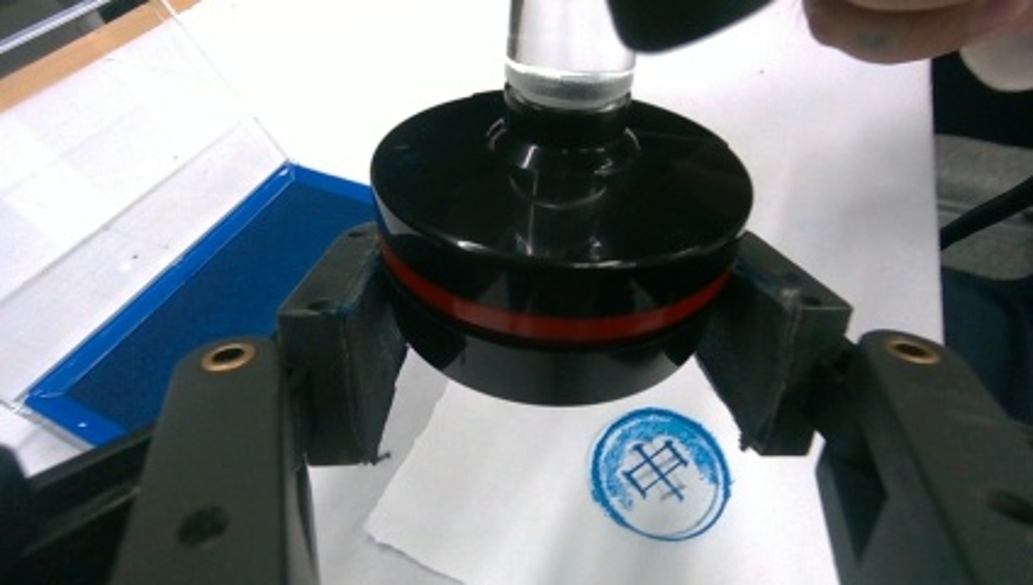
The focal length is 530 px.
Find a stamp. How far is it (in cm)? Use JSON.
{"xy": [661, 481], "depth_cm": 15.7}
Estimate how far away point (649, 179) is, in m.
0.08
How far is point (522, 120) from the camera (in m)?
0.07
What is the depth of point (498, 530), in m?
0.15
